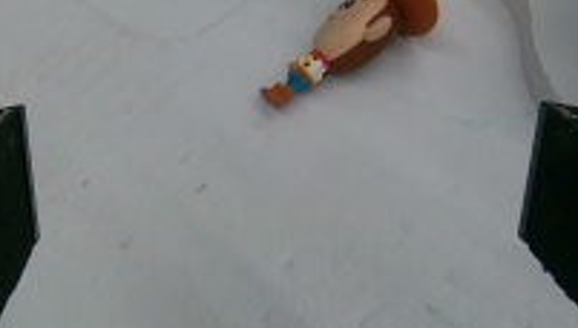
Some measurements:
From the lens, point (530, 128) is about 8.9 in away.
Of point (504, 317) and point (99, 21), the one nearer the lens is point (504, 317).
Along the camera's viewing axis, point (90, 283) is 7.9 in out.
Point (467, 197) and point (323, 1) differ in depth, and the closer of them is point (467, 197).
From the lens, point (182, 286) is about 7.8 in away.
